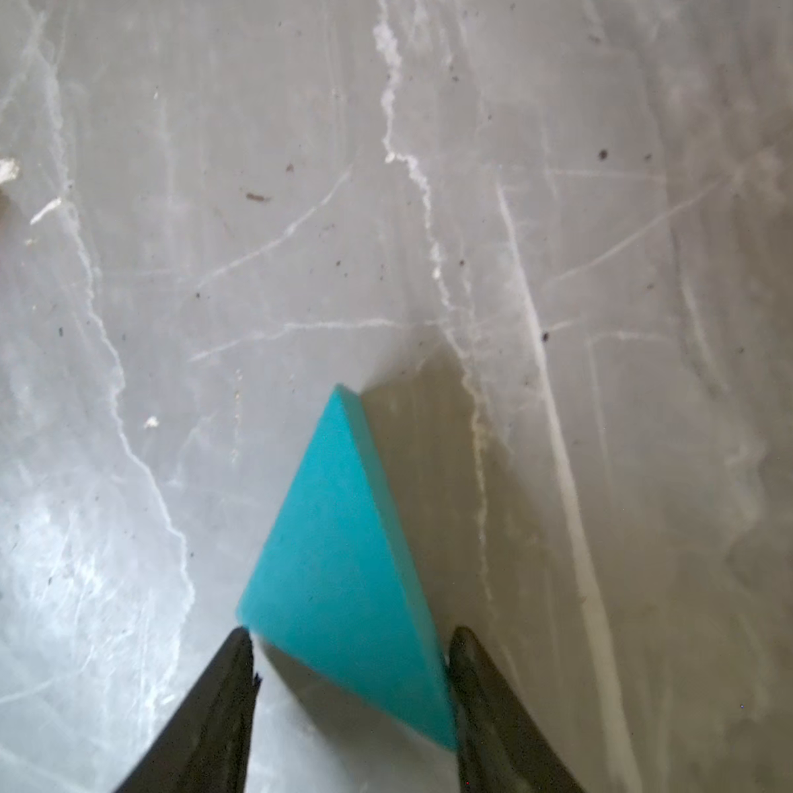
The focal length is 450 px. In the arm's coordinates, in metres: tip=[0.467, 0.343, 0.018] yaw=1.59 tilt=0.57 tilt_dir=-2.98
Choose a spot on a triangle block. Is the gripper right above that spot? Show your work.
Triangle block: at (339, 549)
Where the gripper would land: (334, 650)
Error right in the image ≈ 0.001 m
Error up in the image ≈ 0.021 m
Image right, in the arm's axes = (cos(yaw), sin(yaw)) = (cos(1.59), sin(1.59)) = (-0.019, 1.000)
Image up, in the arm's axes = (-sin(yaw), cos(yaw)) = (-1.000, -0.019)
Move = error right · image right + error up · image up = 0.001 · (-0.019, 1.000) + 0.021 · (-1.000, -0.019) = (-0.021, 0.001) m
Target = tip + move = (0.467, 0.343) + (-0.021, 0.001) = (0.446, 0.344) m
Distance to move = √((-0.021)² + 0.001²) = 0.021 m
Lined up (within 0.02 m)? 0.021 ≥ 0.02, so no
